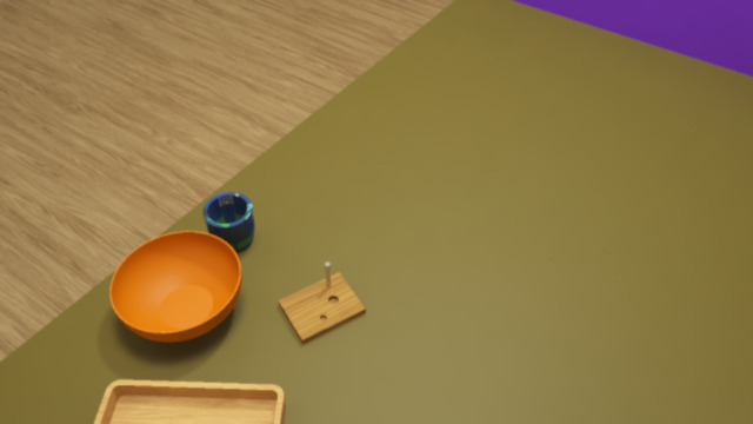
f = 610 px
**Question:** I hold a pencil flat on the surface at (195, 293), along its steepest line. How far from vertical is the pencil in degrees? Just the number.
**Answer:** 90

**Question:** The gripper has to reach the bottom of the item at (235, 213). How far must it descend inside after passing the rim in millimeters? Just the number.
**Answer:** 51

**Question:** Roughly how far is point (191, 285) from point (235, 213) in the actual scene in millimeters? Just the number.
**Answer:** 103

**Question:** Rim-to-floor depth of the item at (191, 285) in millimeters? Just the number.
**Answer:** 50

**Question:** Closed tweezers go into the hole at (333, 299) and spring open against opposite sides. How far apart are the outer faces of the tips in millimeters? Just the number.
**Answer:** 12

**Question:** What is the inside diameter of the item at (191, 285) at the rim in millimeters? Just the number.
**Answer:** 130

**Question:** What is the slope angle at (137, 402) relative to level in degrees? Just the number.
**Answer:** 1

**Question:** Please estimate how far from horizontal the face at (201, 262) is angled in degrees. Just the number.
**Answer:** 44

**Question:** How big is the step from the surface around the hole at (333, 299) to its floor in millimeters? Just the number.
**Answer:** 7

